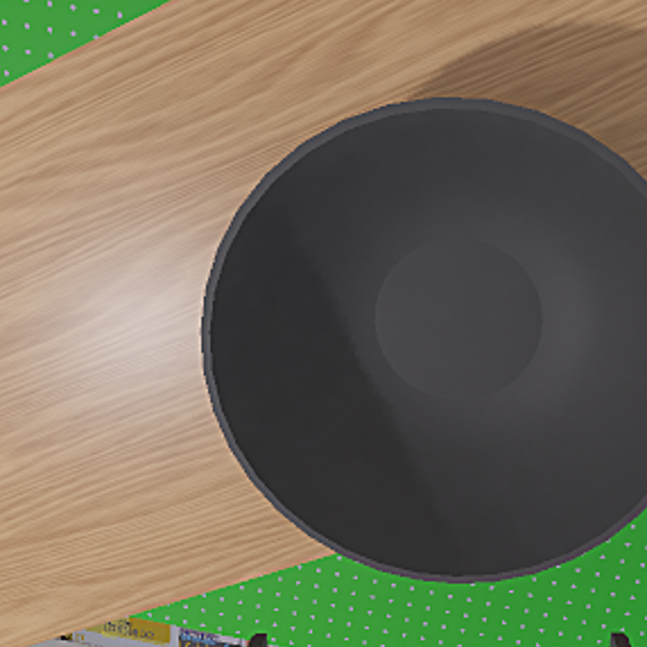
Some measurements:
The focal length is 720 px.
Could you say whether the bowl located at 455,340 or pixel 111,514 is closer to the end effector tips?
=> The bowl.
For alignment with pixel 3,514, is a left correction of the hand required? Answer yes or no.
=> Yes.
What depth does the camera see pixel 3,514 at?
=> About 32.9 centimetres.
